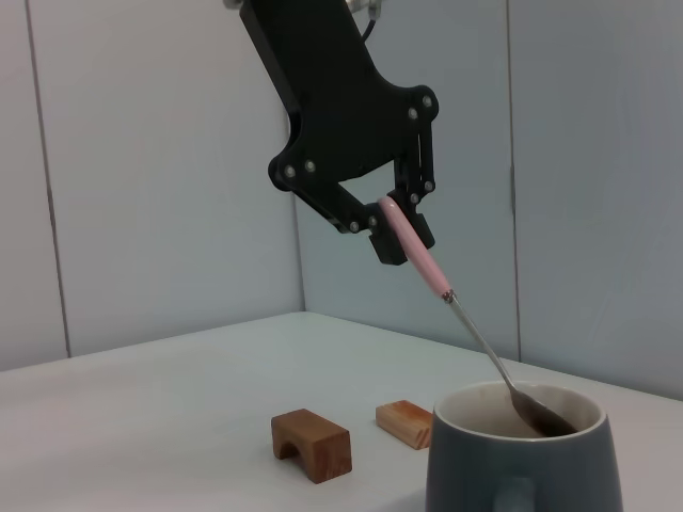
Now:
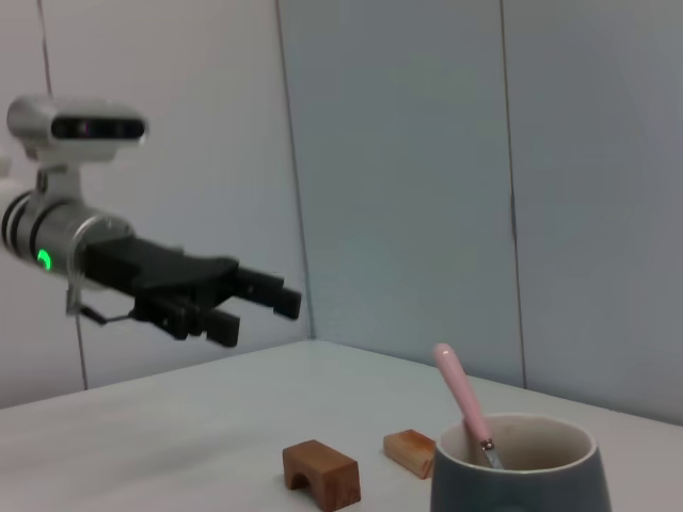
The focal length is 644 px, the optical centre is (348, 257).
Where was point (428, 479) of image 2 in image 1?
[424, 449]
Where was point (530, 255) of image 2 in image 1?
[530, 225]
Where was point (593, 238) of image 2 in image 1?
[597, 207]
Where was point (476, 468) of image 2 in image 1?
[478, 435]
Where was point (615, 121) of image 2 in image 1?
[624, 83]
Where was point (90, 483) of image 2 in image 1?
[70, 450]
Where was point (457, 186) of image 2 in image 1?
[456, 153]
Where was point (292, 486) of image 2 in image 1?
[281, 456]
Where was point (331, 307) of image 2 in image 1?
[323, 279]
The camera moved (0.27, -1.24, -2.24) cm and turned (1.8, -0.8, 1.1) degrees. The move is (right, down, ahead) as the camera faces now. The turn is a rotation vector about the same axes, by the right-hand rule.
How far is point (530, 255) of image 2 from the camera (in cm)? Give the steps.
Same point in image 1: (530, 225)
Lens distortion: small
Corrected for the turn = (530, 225) rotated by (-1.8, 0.8, -1.1) degrees = (539, 242)
Shift in y = 242 - 255 = -13 px
Pixels from centre = 242 - 257 = -15 px
Depth = (focal length · move down - pixels from centre · move ahead) / shift = (644 · (-1.24) - (-15) · (-2.24)) / (-13) = (-798.56 - 33.6) / (-13) = -832.16 / (-13) = 64.0 cm
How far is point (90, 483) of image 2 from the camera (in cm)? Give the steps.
Same point in image 1: (70, 450)
Lens distortion: small
Corrected for the turn = (70, 450) rotated by (-1.8, 0.8, -1.1) degrees = (82, 476)
Shift in x = 82 - 90 = -8 px, too small to triangulate
Estimated depth ≈ 52.7 cm
